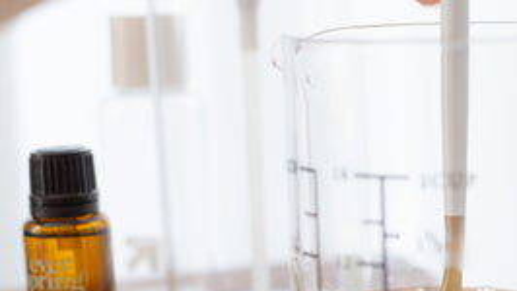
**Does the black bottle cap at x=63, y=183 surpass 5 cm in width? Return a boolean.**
false

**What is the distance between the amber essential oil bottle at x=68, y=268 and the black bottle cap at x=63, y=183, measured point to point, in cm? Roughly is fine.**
3 cm

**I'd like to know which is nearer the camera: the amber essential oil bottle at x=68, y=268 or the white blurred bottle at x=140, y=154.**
the amber essential oil bottle

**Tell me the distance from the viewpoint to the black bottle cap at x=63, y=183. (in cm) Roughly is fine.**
59 cm

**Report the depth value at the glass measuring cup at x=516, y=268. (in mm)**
500 mm

